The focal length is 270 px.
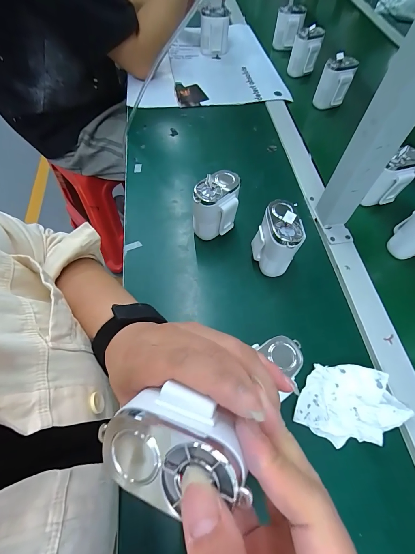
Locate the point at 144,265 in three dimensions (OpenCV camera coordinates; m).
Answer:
(-0.090, -0.016, 0.390)

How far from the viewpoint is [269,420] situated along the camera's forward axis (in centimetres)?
13.7

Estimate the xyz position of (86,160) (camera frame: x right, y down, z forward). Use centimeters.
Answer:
(-33.7, -32.5, 76.7)

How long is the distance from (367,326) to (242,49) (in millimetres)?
717

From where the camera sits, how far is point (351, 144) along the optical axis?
13.20 inches

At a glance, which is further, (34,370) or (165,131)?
(165,131)

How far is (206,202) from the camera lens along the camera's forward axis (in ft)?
1.120

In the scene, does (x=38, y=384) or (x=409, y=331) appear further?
(x=409, y=331)

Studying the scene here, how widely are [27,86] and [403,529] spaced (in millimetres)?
979

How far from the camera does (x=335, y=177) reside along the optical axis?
377 mm

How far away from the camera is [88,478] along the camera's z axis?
0.578ft

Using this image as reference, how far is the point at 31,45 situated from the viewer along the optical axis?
0.578m

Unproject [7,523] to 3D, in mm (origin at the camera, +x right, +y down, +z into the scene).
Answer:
(-99, 122, 136)

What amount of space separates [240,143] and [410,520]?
23.03 inches

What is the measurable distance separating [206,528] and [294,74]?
2.707ft

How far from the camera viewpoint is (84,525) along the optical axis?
16.3cm

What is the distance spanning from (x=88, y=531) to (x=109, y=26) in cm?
75.9

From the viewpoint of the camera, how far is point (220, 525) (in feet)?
0.340

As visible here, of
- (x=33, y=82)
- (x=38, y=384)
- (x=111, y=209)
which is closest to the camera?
(x=38, y=384)

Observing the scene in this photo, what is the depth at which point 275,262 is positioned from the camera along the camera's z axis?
0.351 meters

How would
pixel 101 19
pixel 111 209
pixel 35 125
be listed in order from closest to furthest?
pixel 101 19 → pixel 35 125 → pixel 111 209

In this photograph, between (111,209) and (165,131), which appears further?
(111,209)

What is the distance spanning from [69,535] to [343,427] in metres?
0.253
